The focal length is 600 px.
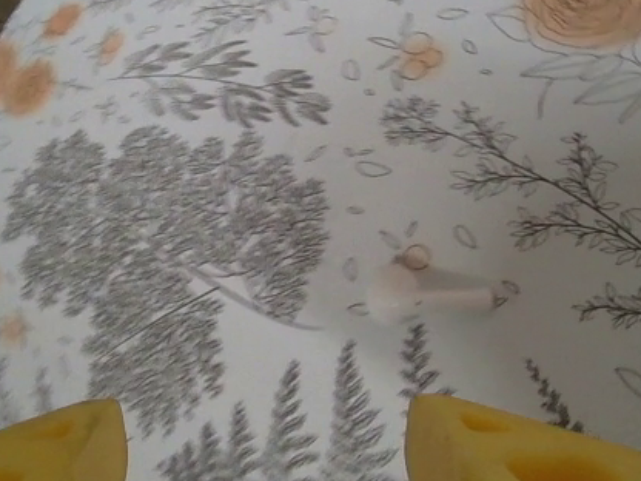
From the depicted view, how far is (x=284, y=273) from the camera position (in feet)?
0.62

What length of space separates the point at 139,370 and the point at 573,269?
5.33 inches

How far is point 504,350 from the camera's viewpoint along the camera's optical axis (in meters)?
0.16

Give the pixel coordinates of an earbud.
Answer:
(427, 289)

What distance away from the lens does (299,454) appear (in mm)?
170

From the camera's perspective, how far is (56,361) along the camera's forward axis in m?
0.21

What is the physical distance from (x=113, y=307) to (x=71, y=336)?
0.02m

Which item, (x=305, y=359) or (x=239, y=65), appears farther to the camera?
(x=239, y=65)

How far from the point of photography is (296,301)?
0.606ft

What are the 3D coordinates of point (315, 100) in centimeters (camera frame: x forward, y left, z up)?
(20.5, 0.2, 4.8)

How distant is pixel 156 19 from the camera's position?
0.25 meters

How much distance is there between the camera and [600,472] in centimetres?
7.4

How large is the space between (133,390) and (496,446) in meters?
0.15

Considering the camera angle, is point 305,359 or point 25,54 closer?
point 305,359

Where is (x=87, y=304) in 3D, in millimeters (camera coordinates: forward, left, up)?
(217, 86, -24)

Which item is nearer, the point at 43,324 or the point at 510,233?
the point at 510,233

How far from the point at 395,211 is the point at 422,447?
0.324 ft

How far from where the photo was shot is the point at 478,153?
0.18 m
